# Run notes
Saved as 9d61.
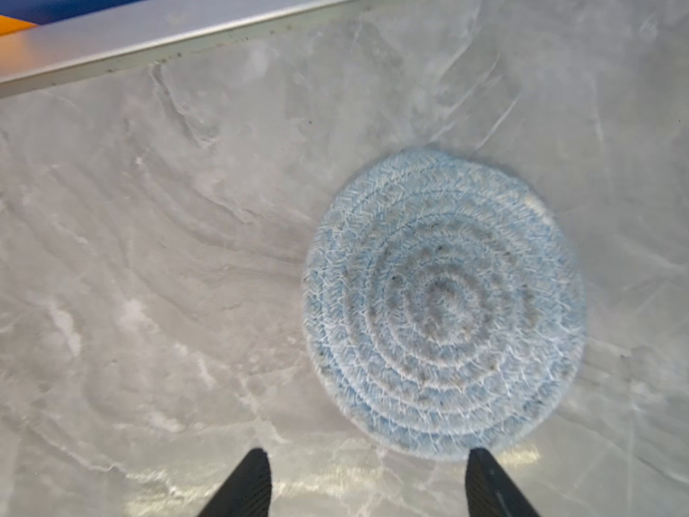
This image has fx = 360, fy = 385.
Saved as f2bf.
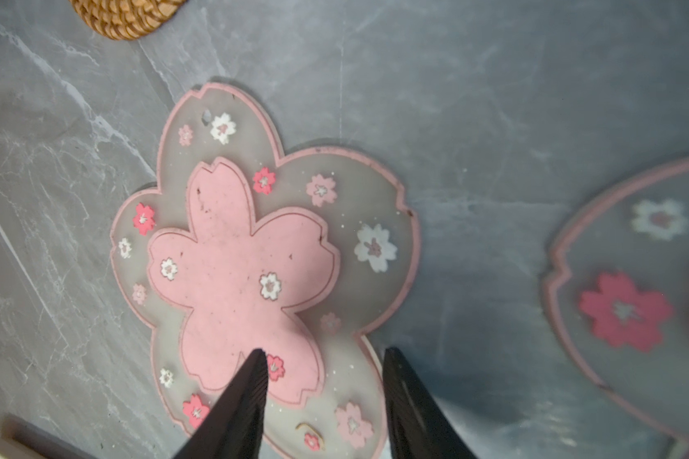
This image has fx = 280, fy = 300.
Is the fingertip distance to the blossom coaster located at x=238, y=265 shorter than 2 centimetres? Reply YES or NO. NO
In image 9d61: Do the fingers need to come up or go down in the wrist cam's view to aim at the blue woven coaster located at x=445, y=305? Up
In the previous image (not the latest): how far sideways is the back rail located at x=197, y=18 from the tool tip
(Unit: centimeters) 7.6 centimetres left
